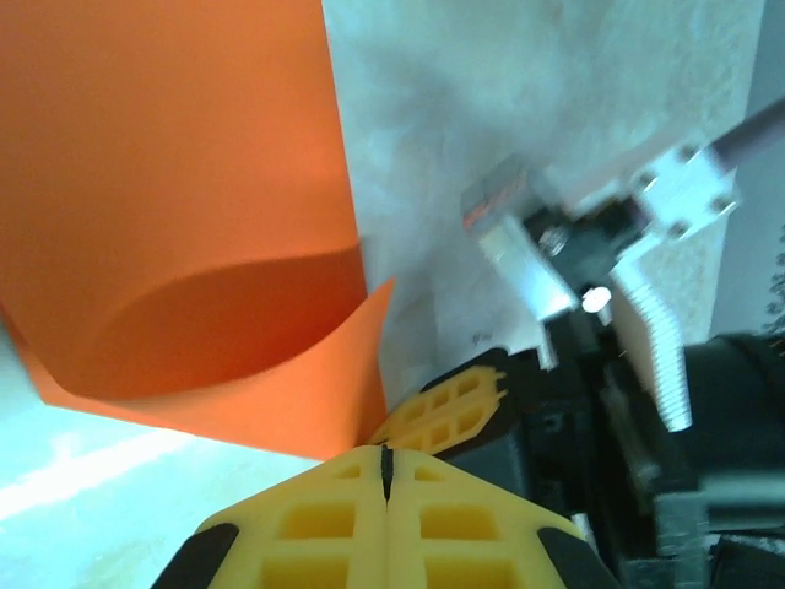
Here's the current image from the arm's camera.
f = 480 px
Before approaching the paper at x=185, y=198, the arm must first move 5 cm to the left and 4 cm up.
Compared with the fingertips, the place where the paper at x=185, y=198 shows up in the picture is higher.
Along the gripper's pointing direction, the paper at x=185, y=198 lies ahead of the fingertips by 5 cm.
